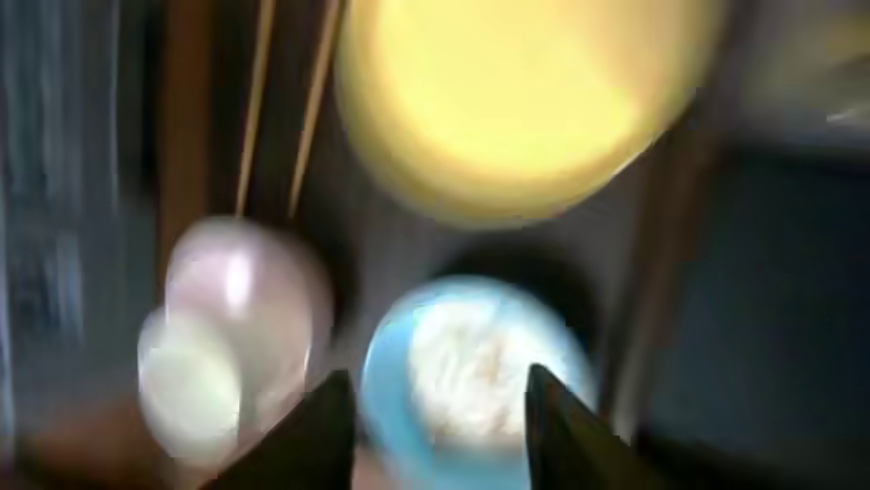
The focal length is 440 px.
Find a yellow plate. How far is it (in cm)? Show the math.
Pixel: (524, 95)
Edges: (341, 114), (679, 114)
Size in the image = 679 − 341 = 338 px
Actual size ≈ 19.4 cm
Depth = focal length × actual size ÷ size in the image = 440 × 19.4 ÷ 338 = 25.3 cm
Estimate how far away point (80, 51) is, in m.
0.291
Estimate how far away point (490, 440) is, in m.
0.272
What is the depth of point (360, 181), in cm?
28.8
